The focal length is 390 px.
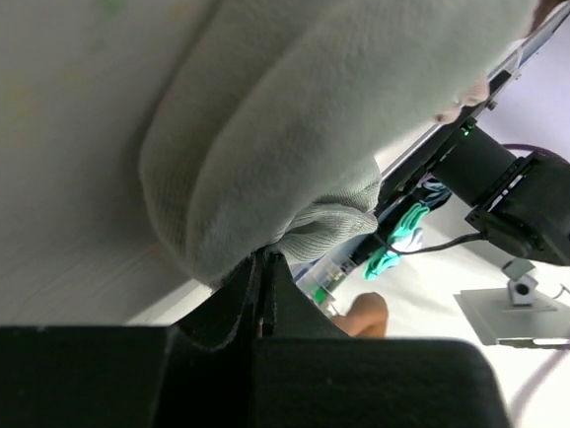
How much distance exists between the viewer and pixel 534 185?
333mm

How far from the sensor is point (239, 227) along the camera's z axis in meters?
0.095

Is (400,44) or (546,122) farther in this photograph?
(546,122)

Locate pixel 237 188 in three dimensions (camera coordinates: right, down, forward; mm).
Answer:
(-11, -6, 87)

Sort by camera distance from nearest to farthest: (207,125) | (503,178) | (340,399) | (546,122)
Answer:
(340,399)
(207,125)
(503,178)
(546,122)

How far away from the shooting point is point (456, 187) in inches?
14.78

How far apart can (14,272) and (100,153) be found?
2.5 cm

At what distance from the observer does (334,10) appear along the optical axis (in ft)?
0.228

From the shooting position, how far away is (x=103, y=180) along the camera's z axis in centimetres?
6.1

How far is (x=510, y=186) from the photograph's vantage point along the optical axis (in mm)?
351

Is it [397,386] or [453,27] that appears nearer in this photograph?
[397,386]

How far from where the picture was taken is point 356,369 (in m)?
0.032

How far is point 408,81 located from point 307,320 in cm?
5.5

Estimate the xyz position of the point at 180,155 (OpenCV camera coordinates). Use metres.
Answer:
(-0.021, -0.012, 0.076)

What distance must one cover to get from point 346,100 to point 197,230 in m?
0.046

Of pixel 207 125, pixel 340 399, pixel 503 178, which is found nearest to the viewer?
pixel 340 399

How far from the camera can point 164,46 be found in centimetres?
5.0

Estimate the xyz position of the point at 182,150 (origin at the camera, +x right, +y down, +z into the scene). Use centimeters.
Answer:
(-2.0, -1.2, 7.6)

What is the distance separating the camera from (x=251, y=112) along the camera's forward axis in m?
0.078

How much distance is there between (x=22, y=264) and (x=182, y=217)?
36mm

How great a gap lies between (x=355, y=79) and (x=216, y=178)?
36mm

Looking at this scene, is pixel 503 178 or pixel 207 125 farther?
pixel 503 178

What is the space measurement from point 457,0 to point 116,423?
8.7 centimetres
